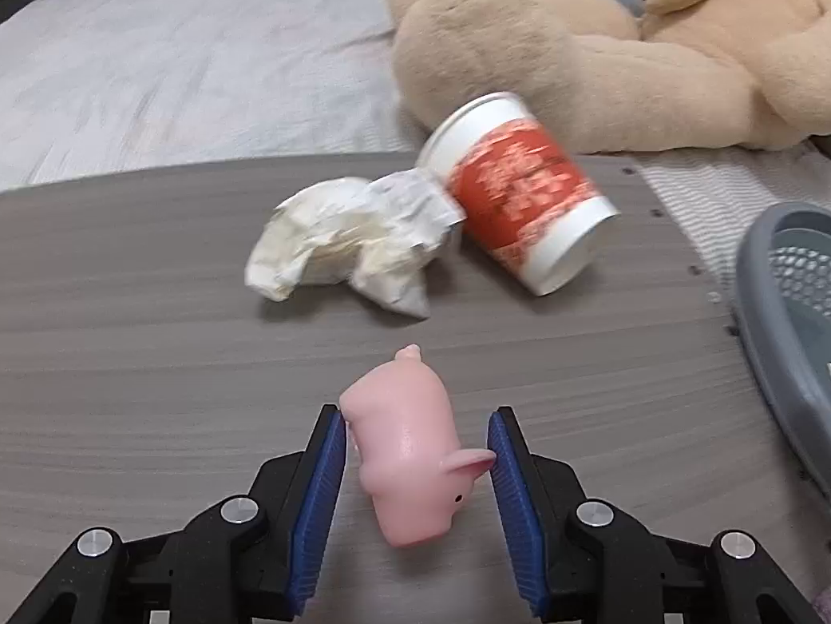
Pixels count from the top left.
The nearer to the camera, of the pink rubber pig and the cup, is the pink rubber pig.
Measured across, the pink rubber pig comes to 1 in.
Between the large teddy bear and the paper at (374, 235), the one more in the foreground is the paper.
